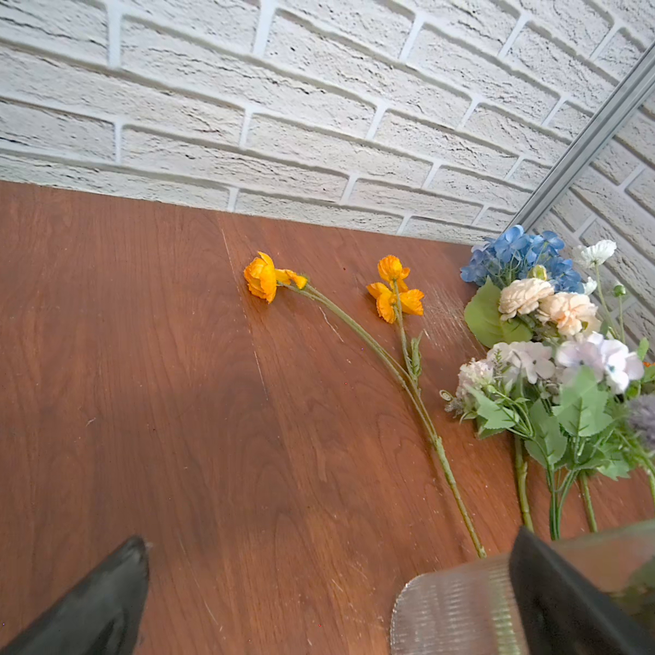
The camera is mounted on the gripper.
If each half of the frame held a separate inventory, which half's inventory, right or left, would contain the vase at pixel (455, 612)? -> Right
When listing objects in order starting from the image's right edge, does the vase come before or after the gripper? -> Before
